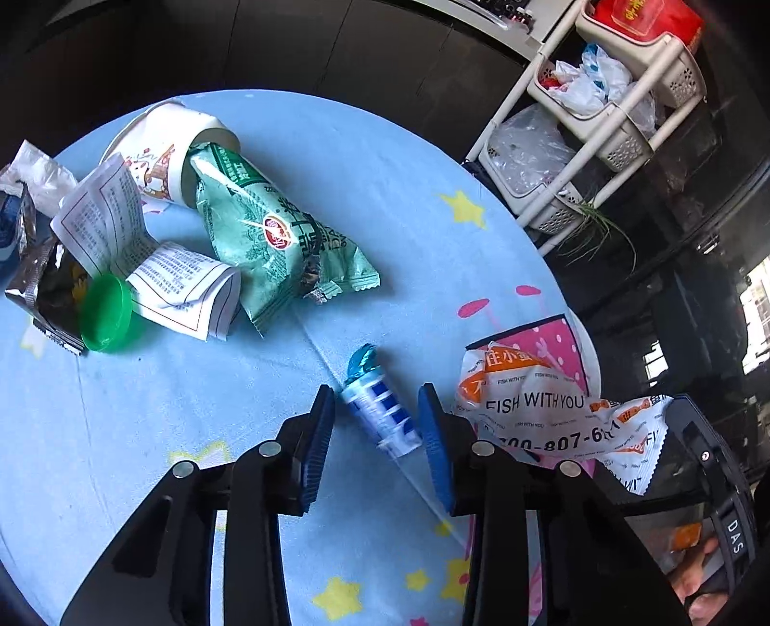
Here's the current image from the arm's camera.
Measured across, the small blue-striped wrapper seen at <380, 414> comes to 0.019 metres.
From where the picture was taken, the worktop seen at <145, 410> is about 0.095 metres away.
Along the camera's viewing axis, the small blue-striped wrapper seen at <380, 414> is 0.117 metres out.
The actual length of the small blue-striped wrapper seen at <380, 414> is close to 0.050 metres.
